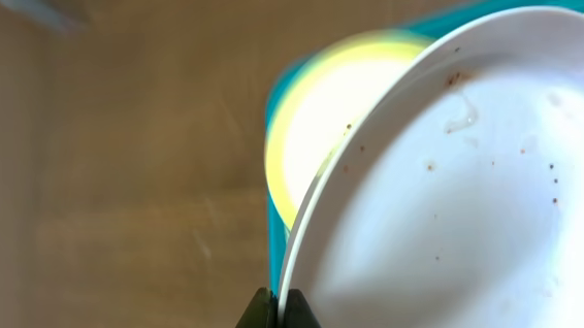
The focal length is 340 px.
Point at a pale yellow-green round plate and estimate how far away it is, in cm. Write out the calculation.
Position in the image: (345, 78)
Edge pixels: (268, 185), (383, 31)
Apparent span = √((383 − 268)² + (185 − 31)²) = 192 px
True span ≈ 16.6 cm
Depth = focal length × true span / apparent span = 340 × 16.6 / 192 = 29.4 cm
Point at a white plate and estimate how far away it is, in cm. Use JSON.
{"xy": [448, 271], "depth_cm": 11.4}
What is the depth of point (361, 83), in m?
0.285
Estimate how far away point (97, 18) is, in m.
0.535
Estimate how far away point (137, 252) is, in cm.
42.2
